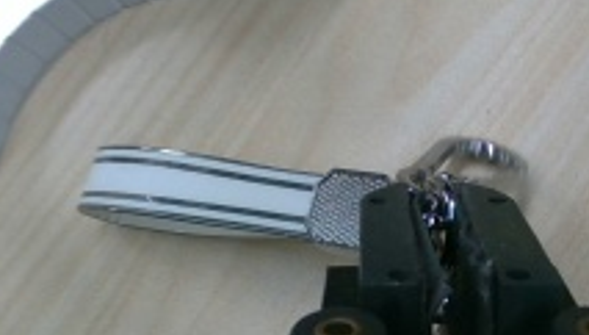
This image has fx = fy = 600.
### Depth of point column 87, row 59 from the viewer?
191 mm.

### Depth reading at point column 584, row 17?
Somewhere near 144 mm.

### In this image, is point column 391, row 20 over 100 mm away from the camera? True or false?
True.

